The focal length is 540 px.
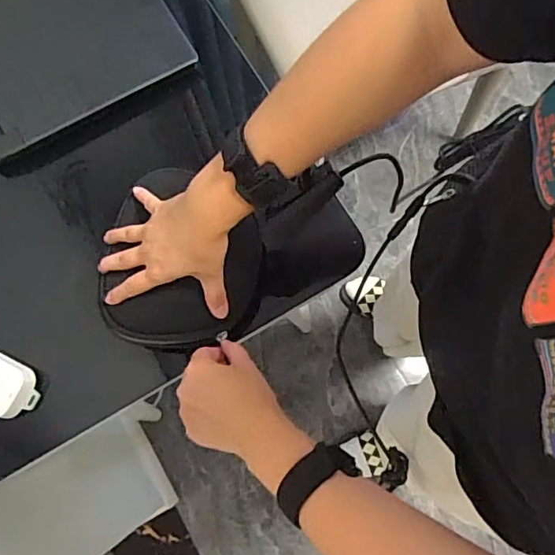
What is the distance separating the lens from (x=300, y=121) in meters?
0.35

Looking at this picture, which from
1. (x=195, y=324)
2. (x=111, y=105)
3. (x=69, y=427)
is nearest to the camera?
(x=195, y=324)

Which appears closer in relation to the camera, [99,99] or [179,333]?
[179,333]

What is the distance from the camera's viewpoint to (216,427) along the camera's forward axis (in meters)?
0.45

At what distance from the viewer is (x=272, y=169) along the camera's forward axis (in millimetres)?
380

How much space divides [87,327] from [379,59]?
2.039 ft

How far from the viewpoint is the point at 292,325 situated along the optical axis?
1.31m

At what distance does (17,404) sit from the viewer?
1.809ft

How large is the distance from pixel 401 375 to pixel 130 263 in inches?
37.17

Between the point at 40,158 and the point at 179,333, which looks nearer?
the point at 179,333

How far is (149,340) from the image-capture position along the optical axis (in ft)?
1.76

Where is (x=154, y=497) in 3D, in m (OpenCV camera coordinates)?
(-0.266, 0.473, 1.186)

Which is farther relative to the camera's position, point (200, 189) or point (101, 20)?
point (101, 20)

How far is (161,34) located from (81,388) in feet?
1.66

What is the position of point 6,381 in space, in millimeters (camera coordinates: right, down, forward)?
(-272, 103, 543)

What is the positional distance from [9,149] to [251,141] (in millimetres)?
376

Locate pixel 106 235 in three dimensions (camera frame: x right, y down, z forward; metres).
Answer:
(-0.174, -0.043, 0.543)

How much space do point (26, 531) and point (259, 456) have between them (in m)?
0.39

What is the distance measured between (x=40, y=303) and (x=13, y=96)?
11.28 inches

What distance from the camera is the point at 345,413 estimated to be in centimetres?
128.4

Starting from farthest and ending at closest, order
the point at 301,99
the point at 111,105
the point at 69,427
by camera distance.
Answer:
the point at 69,427 > the point at 111,105 > the point at 301,99

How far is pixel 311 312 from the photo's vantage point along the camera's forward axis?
132.2cm

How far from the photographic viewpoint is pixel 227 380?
1.476 ft
